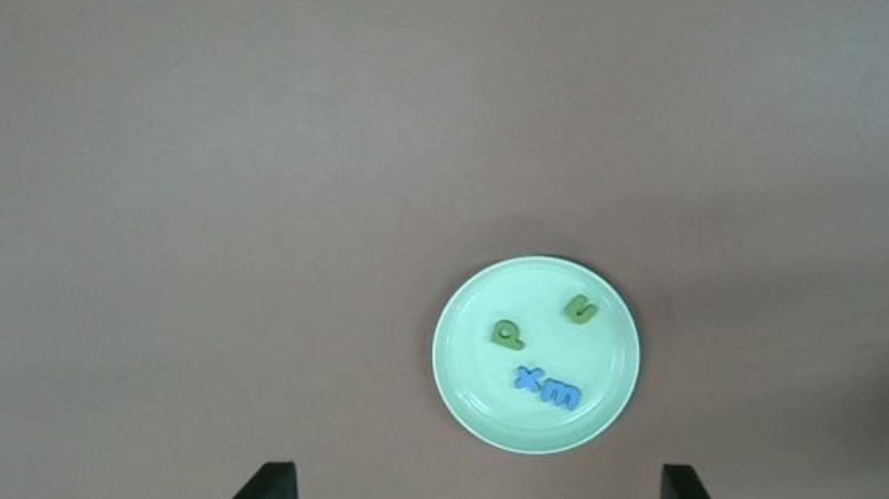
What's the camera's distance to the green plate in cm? 62.8
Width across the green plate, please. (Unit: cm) 20.0
